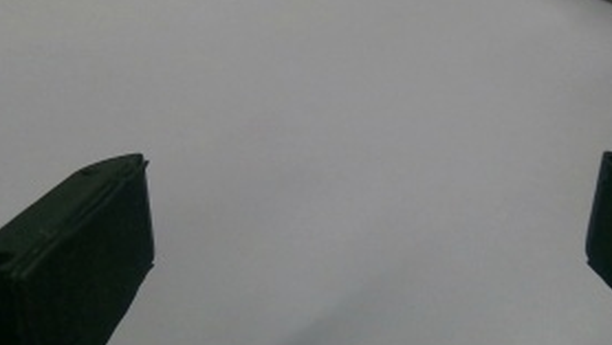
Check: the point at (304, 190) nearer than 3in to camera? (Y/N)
N.
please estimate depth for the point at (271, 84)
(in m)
0.255m.
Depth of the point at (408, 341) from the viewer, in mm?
I'd estimate 157mm.
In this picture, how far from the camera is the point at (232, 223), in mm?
Looks like 186mm.
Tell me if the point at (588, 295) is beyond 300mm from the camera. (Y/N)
N.
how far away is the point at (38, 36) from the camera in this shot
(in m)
About 0.271m from the camera.
